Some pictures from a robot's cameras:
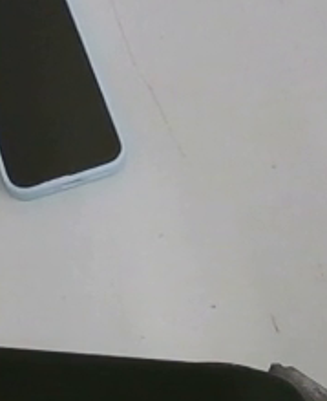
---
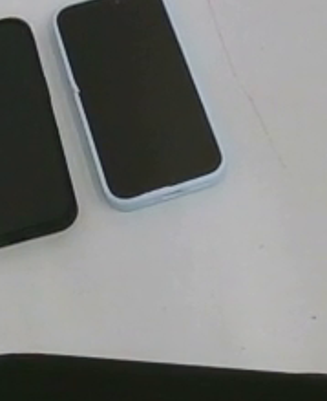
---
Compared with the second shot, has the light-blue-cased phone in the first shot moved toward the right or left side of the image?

Left.

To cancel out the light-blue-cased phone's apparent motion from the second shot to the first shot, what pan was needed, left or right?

Left.

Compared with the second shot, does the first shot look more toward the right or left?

Right.

